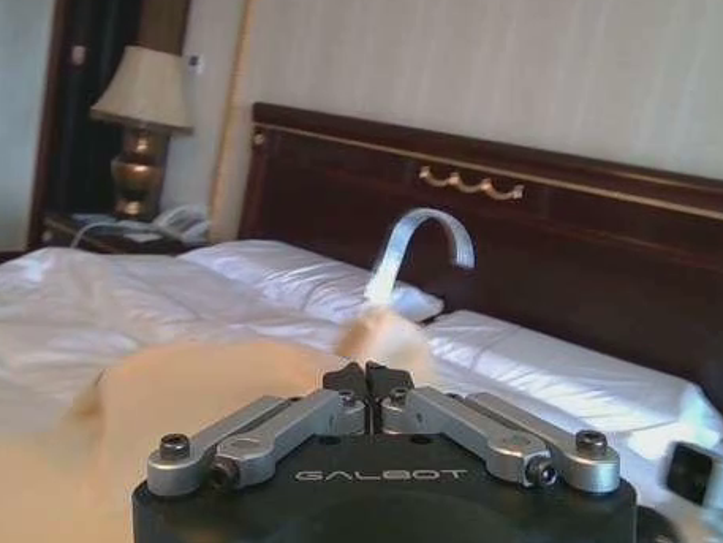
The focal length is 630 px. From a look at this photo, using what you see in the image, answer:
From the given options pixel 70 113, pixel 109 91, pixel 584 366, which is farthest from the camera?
pixel 70 113

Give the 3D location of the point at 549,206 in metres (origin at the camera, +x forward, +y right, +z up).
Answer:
(1.878, 0.558, 0.195)

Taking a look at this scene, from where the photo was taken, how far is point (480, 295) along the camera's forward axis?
2024mm

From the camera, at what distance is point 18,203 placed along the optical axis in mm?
3568

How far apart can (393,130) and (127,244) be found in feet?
3.47

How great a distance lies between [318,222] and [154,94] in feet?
2.96

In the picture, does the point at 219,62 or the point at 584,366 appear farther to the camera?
the point at 219,62

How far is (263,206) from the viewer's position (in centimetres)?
250.7

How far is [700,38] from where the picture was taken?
5.536 ft

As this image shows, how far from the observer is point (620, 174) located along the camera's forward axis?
175.4 cm

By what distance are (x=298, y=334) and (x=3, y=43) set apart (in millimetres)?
2921

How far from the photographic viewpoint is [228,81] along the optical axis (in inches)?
104.17

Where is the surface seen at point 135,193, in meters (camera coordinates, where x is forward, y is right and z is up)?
(2.662, -0.990, 0.339)

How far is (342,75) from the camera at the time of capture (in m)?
2.32

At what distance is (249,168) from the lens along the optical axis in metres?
2.52

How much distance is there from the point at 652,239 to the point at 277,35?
1618 millimetres

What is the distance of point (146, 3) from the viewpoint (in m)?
2.91

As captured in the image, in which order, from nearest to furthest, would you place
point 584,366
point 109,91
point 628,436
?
point 628,436
point 584,366
point 109,91

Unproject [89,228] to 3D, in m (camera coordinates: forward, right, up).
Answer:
(2.374, -1.064, 0.167)

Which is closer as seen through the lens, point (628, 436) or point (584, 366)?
point (628, 436)

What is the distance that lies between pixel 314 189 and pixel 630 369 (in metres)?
1.26

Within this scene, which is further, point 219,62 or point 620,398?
point 219,62

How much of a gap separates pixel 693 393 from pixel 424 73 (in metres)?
1.27
